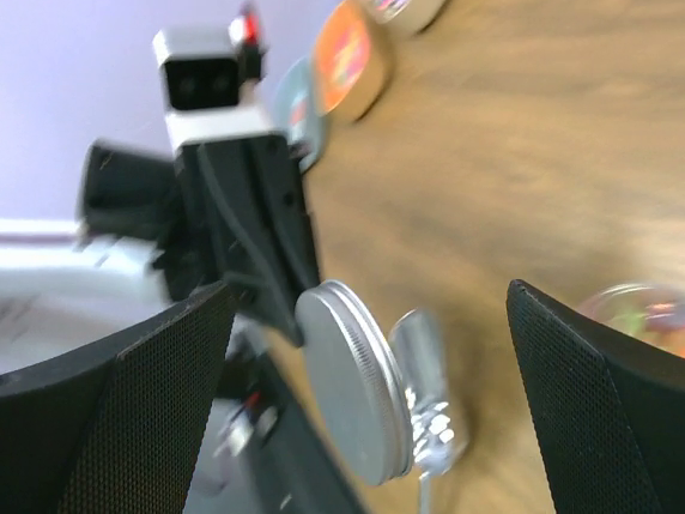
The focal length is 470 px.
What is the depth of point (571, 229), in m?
0.328
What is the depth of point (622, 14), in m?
0.343
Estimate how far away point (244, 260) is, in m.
0.270
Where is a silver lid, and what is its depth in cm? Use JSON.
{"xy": [352, 369], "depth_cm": 18.0}
